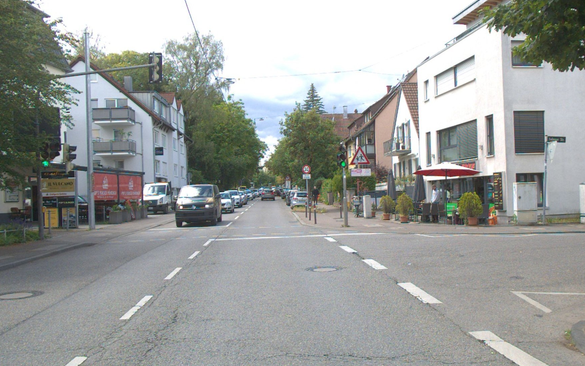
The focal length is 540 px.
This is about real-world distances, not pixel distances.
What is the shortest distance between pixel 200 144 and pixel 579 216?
2218 inches

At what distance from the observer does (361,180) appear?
3958 cm

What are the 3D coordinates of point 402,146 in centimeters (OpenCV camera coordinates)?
(867, -277, 4251)

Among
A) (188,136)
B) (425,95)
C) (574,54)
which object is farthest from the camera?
(188,136)

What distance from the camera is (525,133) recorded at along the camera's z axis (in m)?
22.0

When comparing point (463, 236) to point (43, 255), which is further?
point (463, 236)

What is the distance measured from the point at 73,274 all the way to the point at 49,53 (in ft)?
26.7

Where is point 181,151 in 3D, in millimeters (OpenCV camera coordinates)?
(-12420, -3307, 60749)

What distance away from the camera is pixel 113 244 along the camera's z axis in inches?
718

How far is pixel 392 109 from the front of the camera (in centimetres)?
5191

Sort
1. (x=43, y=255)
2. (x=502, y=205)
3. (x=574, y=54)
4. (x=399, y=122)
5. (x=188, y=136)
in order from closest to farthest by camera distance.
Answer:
(x=574, y=54)
(x=43, y=255)
(x=502, y=205)
(x=399, y=122)
(x=188, y=136)

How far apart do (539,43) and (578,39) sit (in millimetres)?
893

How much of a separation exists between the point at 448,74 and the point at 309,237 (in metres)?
13.5

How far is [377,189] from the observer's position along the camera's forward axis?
42186 mm

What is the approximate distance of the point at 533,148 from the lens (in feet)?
72.3

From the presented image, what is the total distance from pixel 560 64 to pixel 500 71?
557 inches

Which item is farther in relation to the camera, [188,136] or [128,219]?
[188,136]

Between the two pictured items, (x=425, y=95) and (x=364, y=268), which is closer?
(x=364, y=268)

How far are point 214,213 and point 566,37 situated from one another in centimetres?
2036

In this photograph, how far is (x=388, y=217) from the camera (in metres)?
26.2

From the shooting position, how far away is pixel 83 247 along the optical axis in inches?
641

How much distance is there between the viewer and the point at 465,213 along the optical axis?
20.2 metres

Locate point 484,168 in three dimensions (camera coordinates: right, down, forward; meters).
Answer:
(8.43, -0.60, 23.57)
